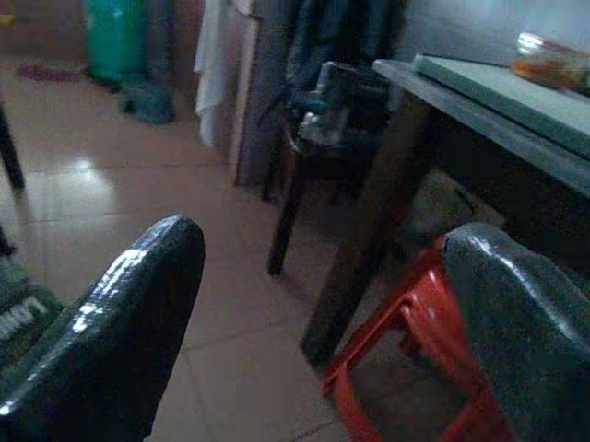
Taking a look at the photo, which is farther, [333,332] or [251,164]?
[251,164]

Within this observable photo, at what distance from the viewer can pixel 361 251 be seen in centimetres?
65.6

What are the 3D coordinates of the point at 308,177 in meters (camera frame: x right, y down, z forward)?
(0.030, -0.100, 0.923)

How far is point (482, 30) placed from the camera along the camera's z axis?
0.846m

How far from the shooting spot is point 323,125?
923 millimetres

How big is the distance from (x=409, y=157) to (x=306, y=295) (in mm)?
590

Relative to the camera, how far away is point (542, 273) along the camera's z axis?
70 mm

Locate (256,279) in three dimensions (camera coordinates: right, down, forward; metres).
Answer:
(-0.109, 0.172, 1.026)

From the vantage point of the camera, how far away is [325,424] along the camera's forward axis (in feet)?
2.567

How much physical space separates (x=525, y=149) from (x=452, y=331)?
0.891ft

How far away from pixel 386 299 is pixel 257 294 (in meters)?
0.423

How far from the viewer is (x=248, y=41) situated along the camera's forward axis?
3.764 feet

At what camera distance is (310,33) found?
100.8 cm

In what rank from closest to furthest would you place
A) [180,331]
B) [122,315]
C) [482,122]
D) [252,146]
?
[122,315]
[180,331]
[482,122]
[252,146]

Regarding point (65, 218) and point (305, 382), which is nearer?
point (305, 382)

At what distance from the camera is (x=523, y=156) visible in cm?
37.9

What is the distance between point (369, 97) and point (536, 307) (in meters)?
0.927

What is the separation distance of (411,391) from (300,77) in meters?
0.841

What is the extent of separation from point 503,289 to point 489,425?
22.04 inches

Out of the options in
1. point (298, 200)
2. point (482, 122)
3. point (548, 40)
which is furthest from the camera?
point (298, 200)

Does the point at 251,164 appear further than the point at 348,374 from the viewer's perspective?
Yes

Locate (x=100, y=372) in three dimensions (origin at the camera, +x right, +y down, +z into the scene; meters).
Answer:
(-0.030, 0.024, 0.056)

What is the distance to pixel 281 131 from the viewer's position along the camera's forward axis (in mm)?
1163
